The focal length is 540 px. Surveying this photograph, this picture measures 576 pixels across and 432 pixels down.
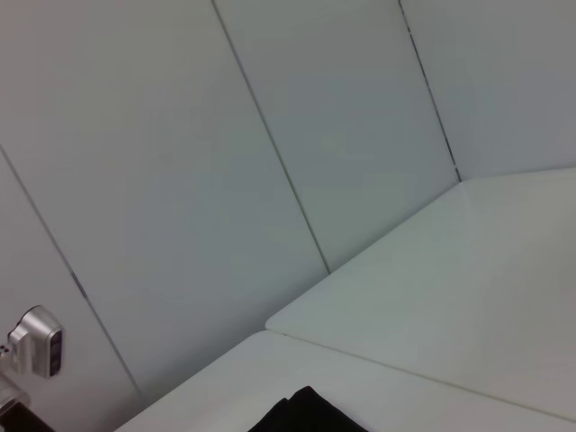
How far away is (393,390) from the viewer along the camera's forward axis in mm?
606

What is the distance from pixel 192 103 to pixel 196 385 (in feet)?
1.47

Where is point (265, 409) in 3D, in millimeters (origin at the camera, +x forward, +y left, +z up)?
(679, 35, -238)

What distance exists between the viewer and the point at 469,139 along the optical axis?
1126mm

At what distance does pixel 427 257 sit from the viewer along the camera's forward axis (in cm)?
89.9

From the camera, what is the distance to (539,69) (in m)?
0.95

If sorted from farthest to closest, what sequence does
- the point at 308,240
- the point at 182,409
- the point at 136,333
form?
the point at 308,240 → the point at 136,333 → the point at 182,409

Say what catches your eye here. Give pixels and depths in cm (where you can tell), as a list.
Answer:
- pale panelled wall (271, 163): 97.3 cm
- small metal fitting (34, 346)
- shirt (306, 414): 61.4 cm

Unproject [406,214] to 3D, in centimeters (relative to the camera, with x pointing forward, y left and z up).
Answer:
(112.8, -23.4, 0.7)

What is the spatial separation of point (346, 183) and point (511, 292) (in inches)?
16.96

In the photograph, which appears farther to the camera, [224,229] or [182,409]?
[224,229]

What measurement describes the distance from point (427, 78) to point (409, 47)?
0.07 m

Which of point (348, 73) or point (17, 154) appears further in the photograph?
point (348, 73)

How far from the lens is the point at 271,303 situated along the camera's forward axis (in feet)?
3.25

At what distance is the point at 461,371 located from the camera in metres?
0.59

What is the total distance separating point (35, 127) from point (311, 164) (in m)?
0.46

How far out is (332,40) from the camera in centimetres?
101.7

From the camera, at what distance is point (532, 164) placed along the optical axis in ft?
3.46
